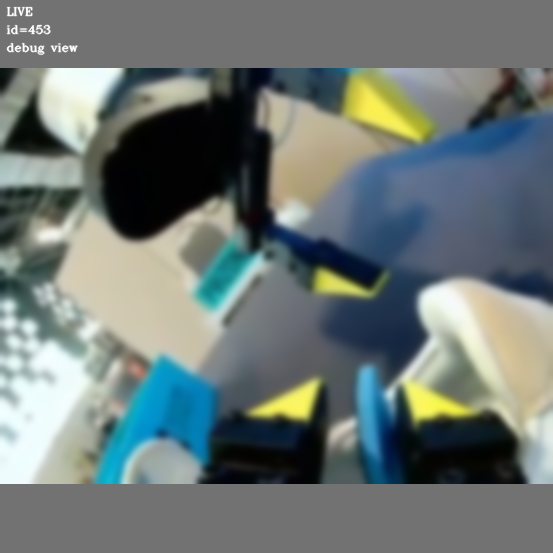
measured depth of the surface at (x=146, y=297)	2.46 m.
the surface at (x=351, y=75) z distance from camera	0.12 m.
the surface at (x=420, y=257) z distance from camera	0.34 m.
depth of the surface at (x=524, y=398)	0.06 m.
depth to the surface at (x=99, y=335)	3.93 m.
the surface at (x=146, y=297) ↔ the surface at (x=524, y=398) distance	2.62 m.
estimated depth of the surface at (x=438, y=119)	2.02 m.
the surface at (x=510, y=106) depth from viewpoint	1.82 m.
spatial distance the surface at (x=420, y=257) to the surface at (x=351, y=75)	0.26 m.
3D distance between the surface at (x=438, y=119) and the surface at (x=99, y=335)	4.31 m.
